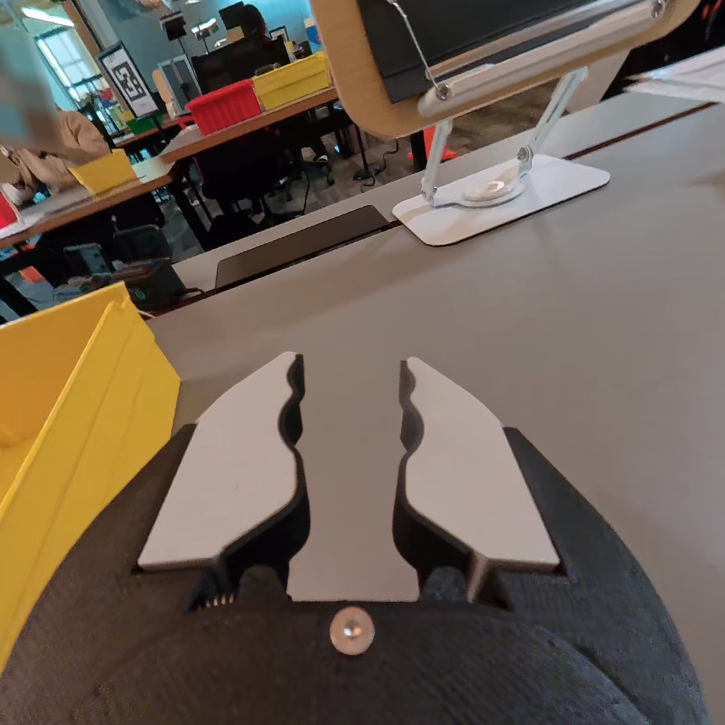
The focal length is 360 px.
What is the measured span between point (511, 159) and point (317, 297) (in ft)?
1.220

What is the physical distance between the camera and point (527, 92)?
373.0 centimetres

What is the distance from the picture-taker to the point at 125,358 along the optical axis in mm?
265

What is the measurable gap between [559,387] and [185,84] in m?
3.445

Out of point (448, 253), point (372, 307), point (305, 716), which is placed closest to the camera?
point (305, 716)

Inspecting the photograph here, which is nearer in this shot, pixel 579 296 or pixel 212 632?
pixel 212 632

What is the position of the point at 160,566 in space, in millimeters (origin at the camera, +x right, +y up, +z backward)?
(-34, -35, -59)

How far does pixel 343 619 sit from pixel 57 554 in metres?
0.178

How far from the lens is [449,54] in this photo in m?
0.317

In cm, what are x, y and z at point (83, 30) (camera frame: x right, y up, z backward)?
(-339.9, 401.6, -461.8)

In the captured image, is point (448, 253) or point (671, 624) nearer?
point (671, 624)

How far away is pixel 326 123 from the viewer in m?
1.616

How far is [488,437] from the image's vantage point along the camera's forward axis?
88 mm

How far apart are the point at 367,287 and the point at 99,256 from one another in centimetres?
38.6

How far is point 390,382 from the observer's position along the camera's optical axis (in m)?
0.284

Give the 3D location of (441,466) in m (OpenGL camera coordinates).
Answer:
(0.018, -0.023, -0.079)

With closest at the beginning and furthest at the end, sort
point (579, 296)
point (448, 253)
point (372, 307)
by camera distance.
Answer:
point (579, 296) → point (372, 307) → point (448, 253)

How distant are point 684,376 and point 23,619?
0.349 meters

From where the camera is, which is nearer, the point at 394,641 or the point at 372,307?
the point at 394,641

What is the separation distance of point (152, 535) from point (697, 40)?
328.5 centimetres

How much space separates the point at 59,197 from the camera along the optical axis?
181.2 centimetres

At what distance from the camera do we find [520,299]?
31.6 centimetres

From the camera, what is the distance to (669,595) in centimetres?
14.8
